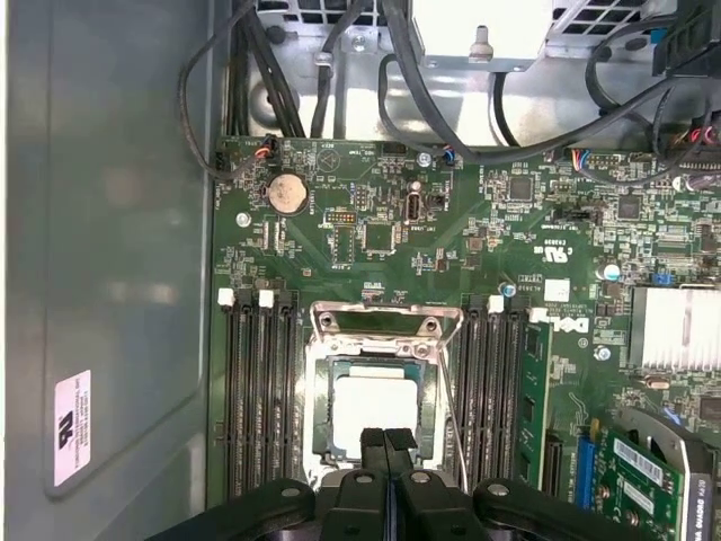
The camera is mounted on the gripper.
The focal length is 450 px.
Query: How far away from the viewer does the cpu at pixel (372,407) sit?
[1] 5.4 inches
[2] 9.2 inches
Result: 2
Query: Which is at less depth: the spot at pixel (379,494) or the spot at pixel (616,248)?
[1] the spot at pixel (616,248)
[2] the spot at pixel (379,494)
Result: 2
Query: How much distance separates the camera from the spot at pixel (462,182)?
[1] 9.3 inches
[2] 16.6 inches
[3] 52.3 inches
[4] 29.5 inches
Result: 1
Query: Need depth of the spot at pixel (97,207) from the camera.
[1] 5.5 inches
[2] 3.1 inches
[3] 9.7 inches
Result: 1
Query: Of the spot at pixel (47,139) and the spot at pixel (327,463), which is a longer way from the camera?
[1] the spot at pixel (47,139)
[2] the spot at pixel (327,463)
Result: 2
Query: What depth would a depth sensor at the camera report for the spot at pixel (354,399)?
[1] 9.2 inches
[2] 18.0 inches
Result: 1
